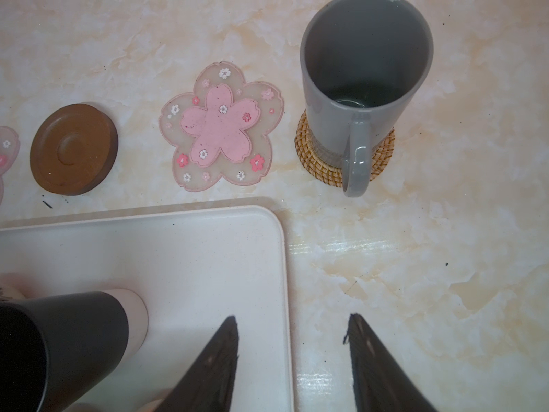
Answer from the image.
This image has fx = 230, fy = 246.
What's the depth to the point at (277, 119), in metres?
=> Close to 0.267 metres.
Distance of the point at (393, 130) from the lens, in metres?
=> I'd say 0.237 metres.
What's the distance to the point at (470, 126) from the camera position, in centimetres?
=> Roughly 22.7 centimetres.
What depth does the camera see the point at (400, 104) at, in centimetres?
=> Approximately 12.9 centimetres.
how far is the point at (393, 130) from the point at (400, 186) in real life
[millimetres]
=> 57 millimetres
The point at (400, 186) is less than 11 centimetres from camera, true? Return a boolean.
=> false
